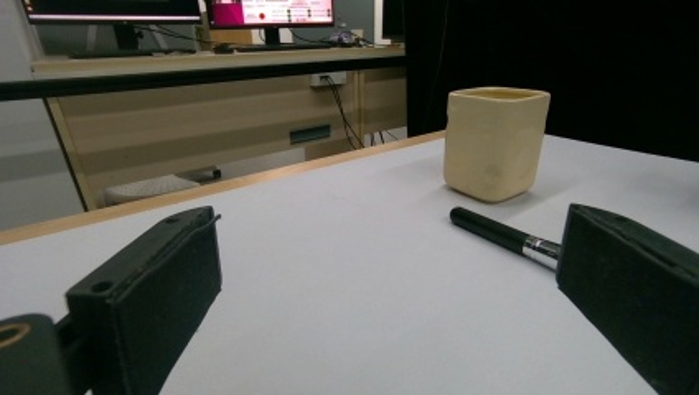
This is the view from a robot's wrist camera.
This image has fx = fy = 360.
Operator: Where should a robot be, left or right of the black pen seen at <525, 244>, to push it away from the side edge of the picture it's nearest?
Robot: right
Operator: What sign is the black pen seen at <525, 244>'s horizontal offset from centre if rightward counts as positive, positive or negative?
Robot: positive
